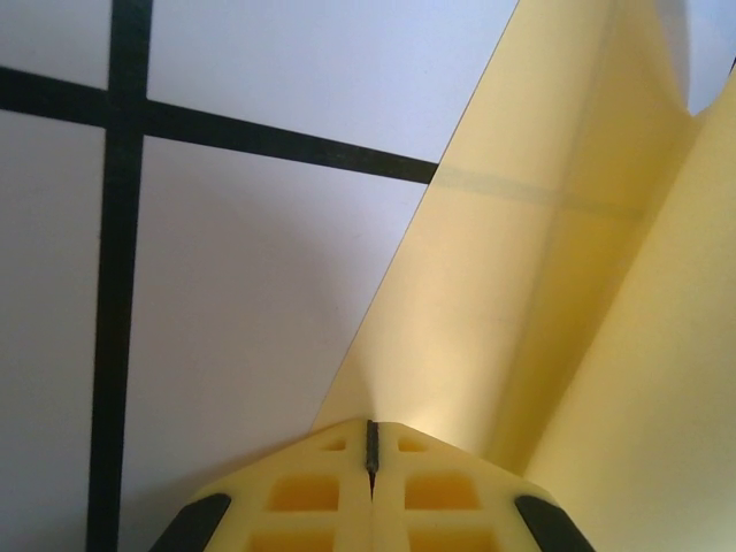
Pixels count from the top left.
| depth to the paper @ 552,286 | 12.7 cm |
| the spot at 438,242 depth (from camera) | 9.0 cm |
| the spot at 496,451 camera range | 13.7 cm |
| depth of the spot at 270,374 | 7.4 cm |
